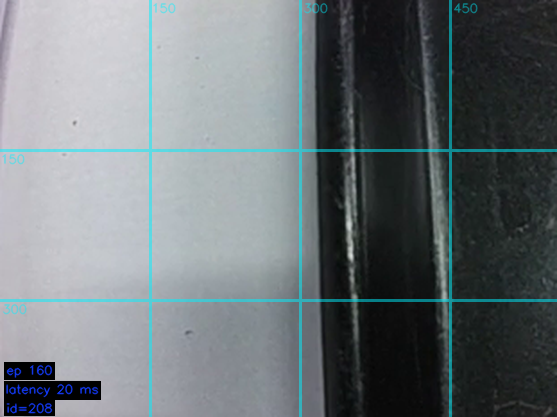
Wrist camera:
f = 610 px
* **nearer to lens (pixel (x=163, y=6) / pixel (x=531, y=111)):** Pixel (x=531, y=111).
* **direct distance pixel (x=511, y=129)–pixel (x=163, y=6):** 8.3 cm.
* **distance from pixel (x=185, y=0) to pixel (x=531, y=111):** 8.0 cm.
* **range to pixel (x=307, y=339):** 11.2 cm.
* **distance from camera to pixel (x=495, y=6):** 10.2 cm.
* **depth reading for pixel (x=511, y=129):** 9.8 cm.
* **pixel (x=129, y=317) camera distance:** 12.6 cm.
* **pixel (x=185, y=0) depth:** 13.3 cm.
